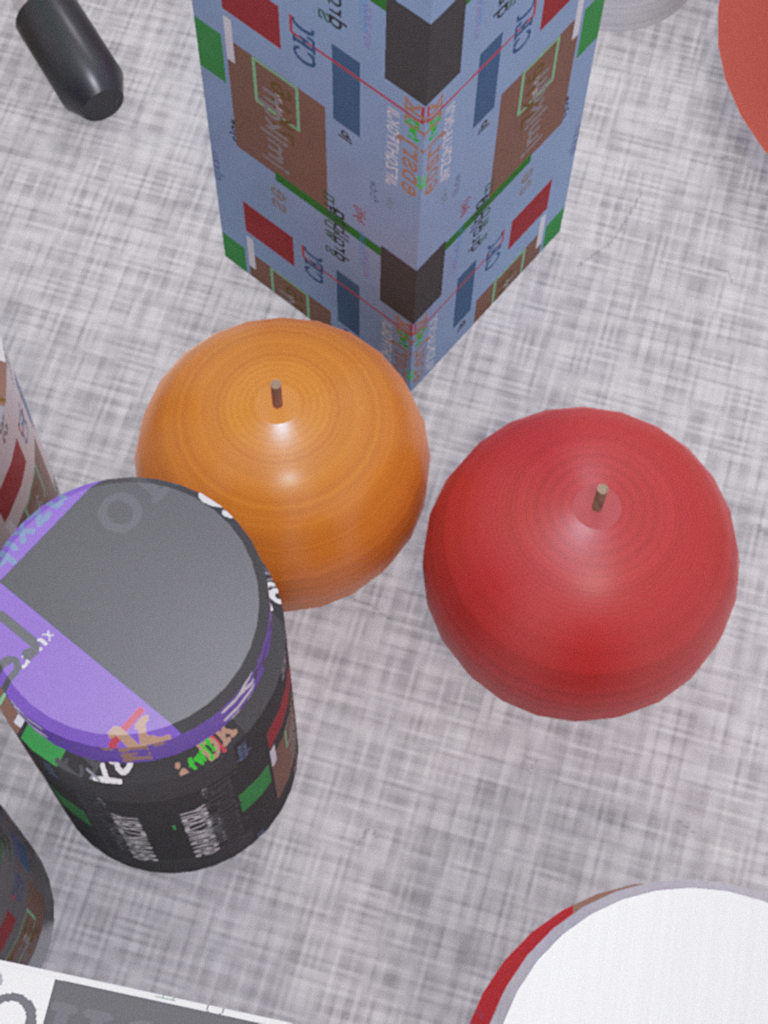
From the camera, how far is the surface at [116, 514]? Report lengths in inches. Approximately 14.1 in
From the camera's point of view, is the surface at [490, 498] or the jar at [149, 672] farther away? The surface at [490, 498]
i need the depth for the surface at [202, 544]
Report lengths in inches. Approximately 14.0 in
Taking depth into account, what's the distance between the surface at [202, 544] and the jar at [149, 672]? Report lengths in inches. Approximately 1.1 in
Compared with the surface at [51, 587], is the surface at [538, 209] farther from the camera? Yes
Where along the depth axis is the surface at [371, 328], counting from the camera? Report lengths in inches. Approximately 18.8 in
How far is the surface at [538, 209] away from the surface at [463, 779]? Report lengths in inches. Approximately 6.0 in
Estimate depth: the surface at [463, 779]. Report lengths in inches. Approximately 17.8 in
